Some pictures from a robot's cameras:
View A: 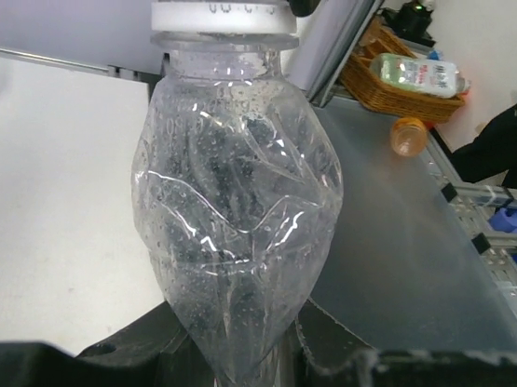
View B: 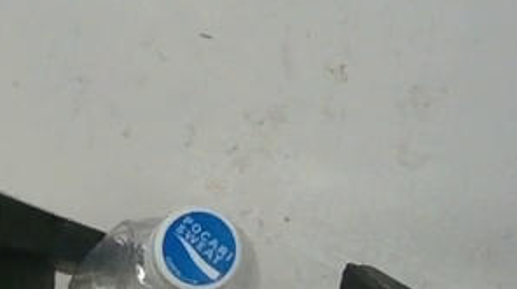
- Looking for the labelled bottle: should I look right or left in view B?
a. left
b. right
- a
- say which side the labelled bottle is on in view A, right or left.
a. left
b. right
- b
